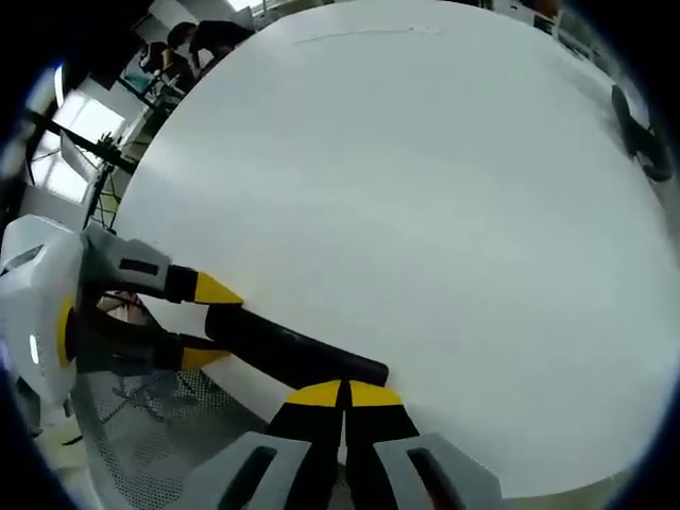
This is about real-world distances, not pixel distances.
Give me the direct distance from the spot at pixel (315, 109) to the spot at pixel (376, 193). Reply in plain English. Answer: Somewhere around 13.5 cm.
Looking at this photo, is the spot at pixel (315, 109) or the spot at pixel (376, 193) farther from where the picture was taken? Reply in plain English. Answer: The spot at pixel (315, 109) lies farther out.
Work out how far the spot at pixel (268, 383) is from the spot at pixel (218, 289). Reply in plain English. Answer: That's roughly 8.1 cm.
